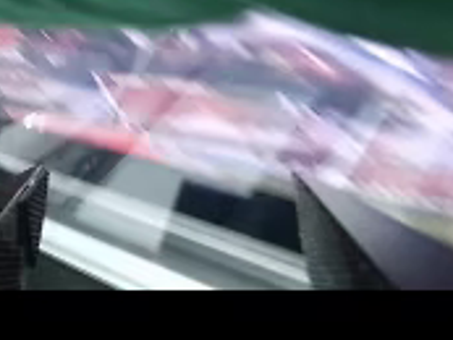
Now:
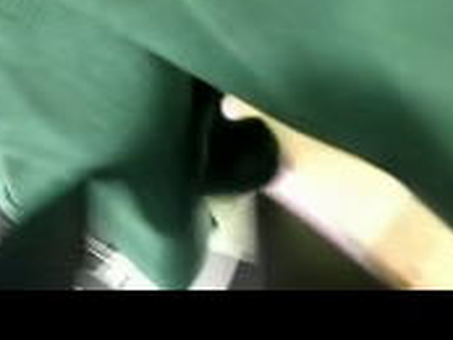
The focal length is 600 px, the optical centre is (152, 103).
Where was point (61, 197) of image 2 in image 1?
on the gripper
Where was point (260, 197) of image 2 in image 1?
on the gripper
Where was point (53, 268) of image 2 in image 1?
on the gripper
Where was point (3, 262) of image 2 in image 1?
on the gripper
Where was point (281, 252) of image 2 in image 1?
on the gripper
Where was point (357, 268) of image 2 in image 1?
on the gripper
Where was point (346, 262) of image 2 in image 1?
on the gripper
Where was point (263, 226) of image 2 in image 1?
on the gripper
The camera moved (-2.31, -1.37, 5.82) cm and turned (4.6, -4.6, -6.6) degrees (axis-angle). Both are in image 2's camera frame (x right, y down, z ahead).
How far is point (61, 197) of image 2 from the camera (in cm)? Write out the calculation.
Same point in image 1: it moves with the camera, so can't triangulate
Depth ≈ 13.9 cm
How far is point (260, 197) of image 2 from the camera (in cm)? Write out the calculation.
Same point in image 1: it moves with the camera, so can't triangulate
Depth ≈ 13.9 cm
